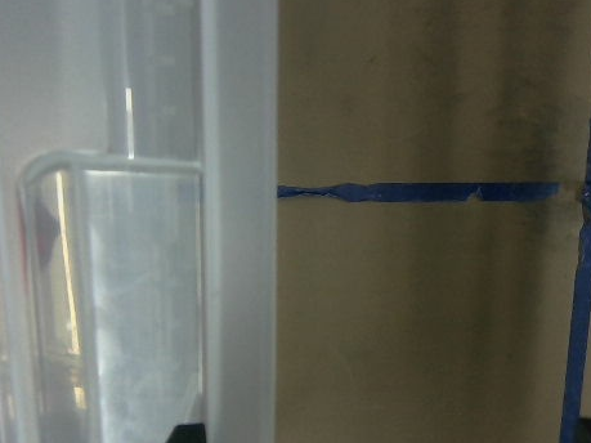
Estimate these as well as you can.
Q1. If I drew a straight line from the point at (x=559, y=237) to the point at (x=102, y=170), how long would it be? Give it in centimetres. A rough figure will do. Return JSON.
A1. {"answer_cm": 23}

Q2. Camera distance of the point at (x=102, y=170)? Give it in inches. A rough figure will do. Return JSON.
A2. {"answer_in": 12}

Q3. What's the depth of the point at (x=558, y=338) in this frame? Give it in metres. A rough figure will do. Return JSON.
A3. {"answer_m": 0.31}

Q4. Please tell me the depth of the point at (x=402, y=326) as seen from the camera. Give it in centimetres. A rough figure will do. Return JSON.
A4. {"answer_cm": 32}

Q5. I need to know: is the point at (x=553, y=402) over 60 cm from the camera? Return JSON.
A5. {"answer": false}

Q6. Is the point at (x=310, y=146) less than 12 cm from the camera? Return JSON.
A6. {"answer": false}

